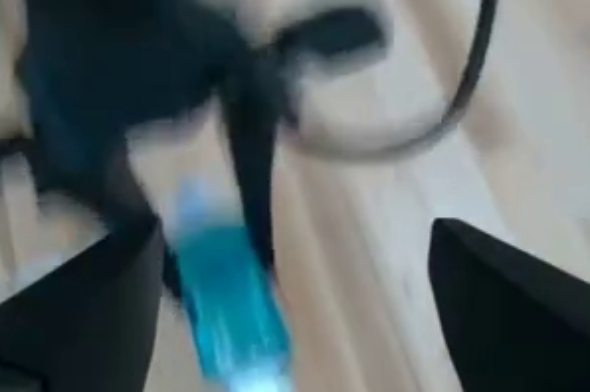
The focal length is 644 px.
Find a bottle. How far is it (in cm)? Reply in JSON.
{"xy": [234, 310], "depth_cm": 24.0}
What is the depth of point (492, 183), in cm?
46.3
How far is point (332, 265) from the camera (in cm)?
45.9
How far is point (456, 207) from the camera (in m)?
0.461
